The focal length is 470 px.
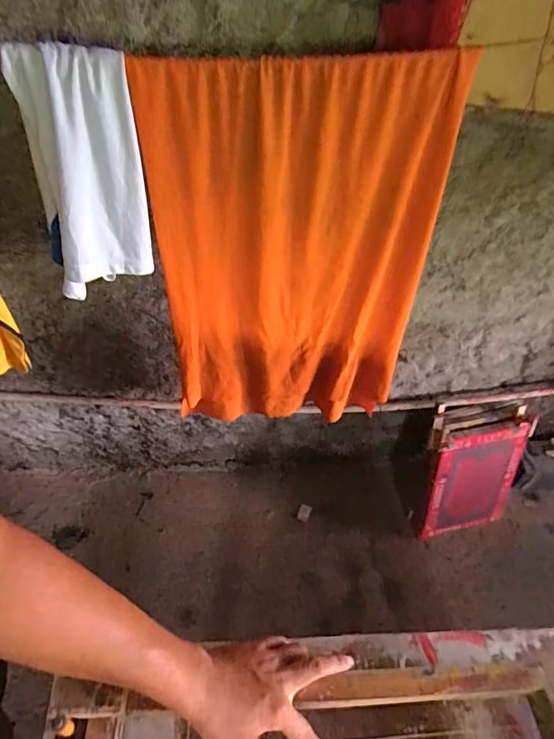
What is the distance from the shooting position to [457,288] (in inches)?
44.70

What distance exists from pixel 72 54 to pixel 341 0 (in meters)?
0.375

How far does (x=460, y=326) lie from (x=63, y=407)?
109.3 centimetres

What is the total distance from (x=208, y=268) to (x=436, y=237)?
52.7 cm

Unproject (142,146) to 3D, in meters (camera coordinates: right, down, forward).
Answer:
(-0.211, -0.348, 0.728)

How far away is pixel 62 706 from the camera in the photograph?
0.442m

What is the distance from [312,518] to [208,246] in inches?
40.32

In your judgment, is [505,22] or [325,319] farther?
[325,319]

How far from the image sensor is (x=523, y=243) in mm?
1064

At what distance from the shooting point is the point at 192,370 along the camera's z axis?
1.063 m

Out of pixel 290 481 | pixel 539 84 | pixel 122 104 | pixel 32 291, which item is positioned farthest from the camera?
pixel 290 481

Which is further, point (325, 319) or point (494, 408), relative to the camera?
point (494, 408)

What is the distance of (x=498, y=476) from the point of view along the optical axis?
140.8 cm

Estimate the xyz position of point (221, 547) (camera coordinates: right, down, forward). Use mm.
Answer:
(-182, 580, 1521)

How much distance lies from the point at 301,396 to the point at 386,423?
587 mm

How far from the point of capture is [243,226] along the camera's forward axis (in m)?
0.847

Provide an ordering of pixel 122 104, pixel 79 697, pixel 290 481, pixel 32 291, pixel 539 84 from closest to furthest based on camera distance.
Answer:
pixel 79 697, pixel 122 104, pixel 539 84, pixel 32 291, pixel 290 481

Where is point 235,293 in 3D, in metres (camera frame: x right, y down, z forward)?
(-0.084, -0.151, 0.935)

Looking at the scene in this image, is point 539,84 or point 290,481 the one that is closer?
point 539,84

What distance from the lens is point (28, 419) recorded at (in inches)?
51.77

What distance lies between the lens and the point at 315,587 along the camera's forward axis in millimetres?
1460

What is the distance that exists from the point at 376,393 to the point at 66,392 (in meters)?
0.818

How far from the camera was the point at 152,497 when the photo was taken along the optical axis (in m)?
1.550
